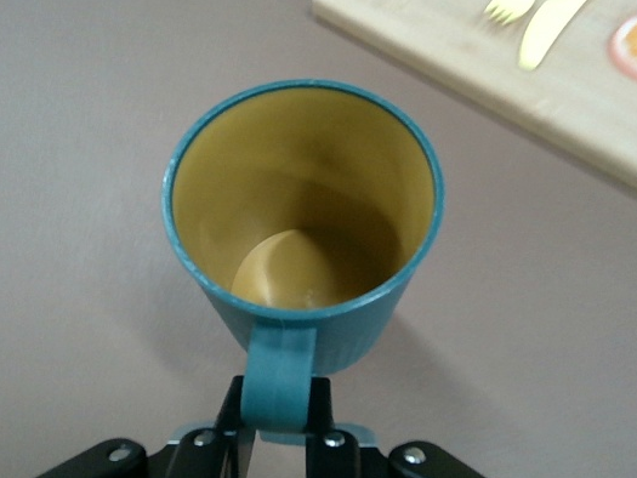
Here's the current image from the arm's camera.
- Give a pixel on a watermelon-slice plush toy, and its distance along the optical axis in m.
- no watermelon-slice plush toy in this image
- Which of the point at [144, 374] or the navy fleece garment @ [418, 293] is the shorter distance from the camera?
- navy fleece garment not visible
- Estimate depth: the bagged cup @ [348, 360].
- not found
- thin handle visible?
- yes
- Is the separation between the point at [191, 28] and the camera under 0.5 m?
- yes
